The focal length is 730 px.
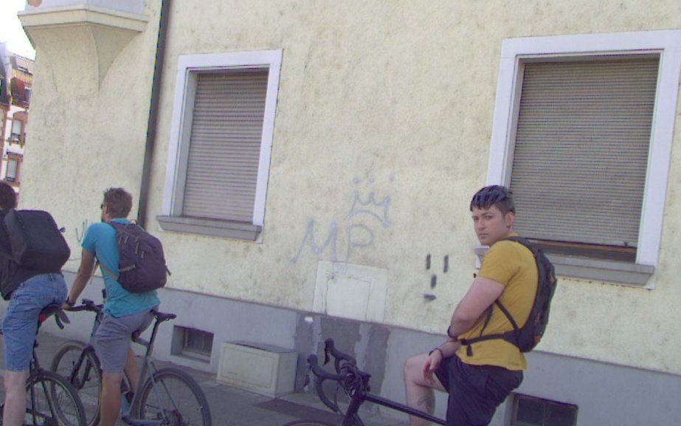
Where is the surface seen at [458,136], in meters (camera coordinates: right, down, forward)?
(1.13, -0.71, 7.13)

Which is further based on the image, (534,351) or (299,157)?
(299,157)

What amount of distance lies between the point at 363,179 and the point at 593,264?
7.99ft

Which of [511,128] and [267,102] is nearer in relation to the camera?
[511,128]

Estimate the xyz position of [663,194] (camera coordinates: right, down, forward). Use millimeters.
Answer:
(2683, -141, 6223)

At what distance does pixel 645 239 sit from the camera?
625 cm

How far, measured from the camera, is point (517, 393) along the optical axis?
11.5 ft

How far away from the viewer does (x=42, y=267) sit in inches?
164

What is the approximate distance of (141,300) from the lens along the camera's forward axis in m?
4.98

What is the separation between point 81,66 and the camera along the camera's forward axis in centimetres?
967

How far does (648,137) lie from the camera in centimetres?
649

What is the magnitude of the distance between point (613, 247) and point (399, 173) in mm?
2114

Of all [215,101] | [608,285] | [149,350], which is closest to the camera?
[149,350]

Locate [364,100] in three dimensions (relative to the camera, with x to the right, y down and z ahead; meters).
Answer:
(0.24, -1.12, 7.68)

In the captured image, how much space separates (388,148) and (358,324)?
1750mm

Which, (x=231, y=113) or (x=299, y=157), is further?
(x=231, y=113)

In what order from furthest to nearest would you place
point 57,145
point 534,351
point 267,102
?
point 57,145 → point 267,102 → point 534,351

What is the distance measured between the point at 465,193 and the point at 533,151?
72 centimetres

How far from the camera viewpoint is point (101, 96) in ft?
31.5

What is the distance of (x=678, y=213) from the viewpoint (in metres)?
6.18

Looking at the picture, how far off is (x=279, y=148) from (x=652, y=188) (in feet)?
12.5

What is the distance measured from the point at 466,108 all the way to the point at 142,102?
14.0 ft

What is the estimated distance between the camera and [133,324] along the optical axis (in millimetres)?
4912
